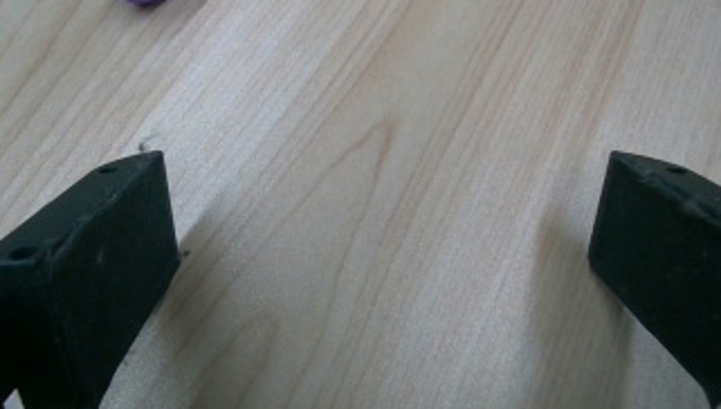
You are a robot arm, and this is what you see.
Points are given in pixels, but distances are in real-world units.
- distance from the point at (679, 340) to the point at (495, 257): 3.6 centimeters.
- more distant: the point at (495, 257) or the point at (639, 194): The point at (495, 257).
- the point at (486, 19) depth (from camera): 12.3 centimeters.
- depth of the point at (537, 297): 9.7 centimeters.
